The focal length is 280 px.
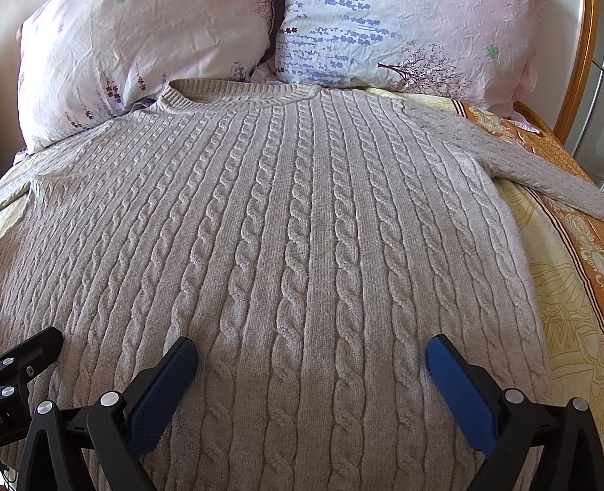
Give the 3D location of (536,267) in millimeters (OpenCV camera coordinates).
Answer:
(156, 12, 134)

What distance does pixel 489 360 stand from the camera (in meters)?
0.09

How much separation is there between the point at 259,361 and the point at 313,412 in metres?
0.03

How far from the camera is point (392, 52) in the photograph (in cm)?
27.7

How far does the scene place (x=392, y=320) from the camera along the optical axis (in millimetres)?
110

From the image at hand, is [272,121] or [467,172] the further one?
[272,121]

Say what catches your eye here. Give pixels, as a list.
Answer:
- beige cable-knit sweater (304, 246)

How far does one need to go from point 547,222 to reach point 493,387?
7.12 inches

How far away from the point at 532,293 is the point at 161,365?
0.592 feet

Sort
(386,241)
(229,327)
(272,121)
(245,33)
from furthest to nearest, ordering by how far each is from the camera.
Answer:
1. (245,33)
2. (272,121)
3. (386,241)
4. (229,327)

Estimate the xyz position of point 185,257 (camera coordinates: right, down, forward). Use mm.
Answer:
(-60, 6, 132)

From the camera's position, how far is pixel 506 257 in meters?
0.13

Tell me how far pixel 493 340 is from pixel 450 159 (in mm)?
152

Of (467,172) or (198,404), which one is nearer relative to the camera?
(198,404)

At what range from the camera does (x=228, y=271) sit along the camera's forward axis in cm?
12.8

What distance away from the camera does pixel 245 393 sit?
9.2 cm

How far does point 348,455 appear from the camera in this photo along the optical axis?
2.99 inches

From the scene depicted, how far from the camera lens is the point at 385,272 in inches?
4.95
